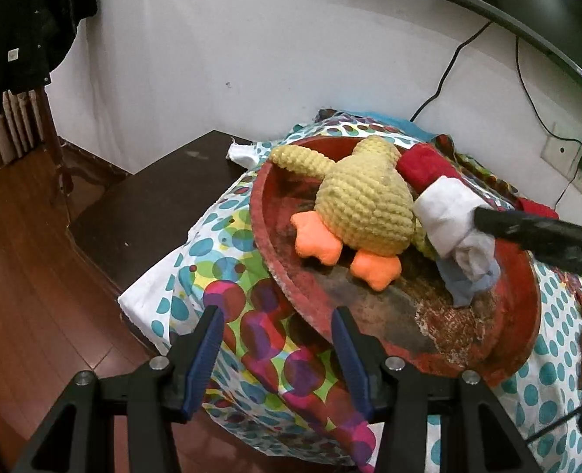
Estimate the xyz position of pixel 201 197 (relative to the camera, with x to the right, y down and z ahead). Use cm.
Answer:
(-16.9, -7.5, 48.4)

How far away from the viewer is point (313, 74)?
0.498 meters

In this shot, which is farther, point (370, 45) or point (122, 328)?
point (122, 328)

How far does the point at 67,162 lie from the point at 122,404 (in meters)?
1.788

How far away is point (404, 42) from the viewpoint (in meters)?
0.371

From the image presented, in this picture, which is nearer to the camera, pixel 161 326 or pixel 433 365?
pixel 433 365

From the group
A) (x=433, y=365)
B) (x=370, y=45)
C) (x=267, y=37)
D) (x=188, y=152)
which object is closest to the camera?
(x=433, y=365)

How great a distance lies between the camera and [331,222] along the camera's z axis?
8.18 inches

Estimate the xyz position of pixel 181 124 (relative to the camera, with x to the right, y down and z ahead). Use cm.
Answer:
(-34.7, -36.1, 75.6)

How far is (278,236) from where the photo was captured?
0.235m

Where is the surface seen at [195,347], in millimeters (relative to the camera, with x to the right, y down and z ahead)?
(-32, 38, 83)

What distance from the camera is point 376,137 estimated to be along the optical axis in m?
0.280

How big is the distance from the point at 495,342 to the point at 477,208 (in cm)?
13.8

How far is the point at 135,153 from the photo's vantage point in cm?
97.4

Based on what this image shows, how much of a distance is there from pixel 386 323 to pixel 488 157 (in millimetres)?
459

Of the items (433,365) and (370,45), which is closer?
(433,365)

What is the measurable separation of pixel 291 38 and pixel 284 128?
227 mm

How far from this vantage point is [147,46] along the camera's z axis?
61.1cm

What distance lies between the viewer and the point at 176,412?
5.8 centimetres

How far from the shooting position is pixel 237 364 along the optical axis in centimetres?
18.3

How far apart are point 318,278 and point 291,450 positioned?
1.231ft

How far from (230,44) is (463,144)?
574mm

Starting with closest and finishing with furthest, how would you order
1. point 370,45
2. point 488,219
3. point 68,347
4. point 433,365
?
point 488,219
point 433,365
point 370,45
point 68,347
